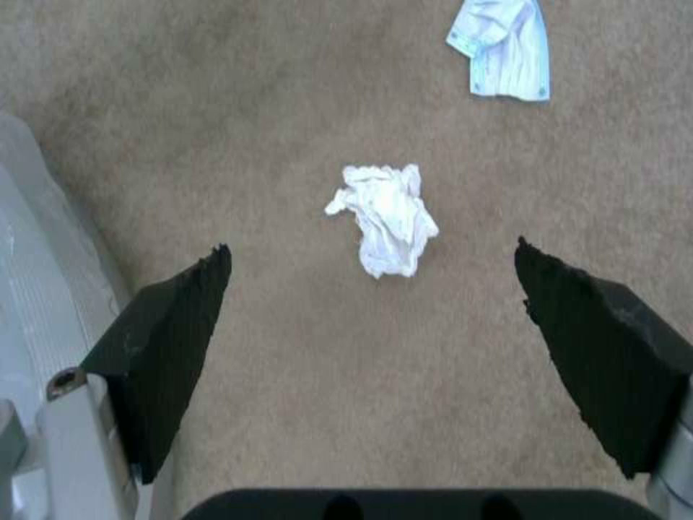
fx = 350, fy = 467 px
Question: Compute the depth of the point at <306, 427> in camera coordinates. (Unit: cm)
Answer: 38 centimetres

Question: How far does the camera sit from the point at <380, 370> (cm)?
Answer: 38 centimetres

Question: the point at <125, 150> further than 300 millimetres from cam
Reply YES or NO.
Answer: YES

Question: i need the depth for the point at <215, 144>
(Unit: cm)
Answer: 40 centimetres

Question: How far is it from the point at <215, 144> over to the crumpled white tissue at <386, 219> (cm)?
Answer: 21 centimetres

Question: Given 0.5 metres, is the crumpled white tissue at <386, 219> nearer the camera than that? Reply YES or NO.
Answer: YES

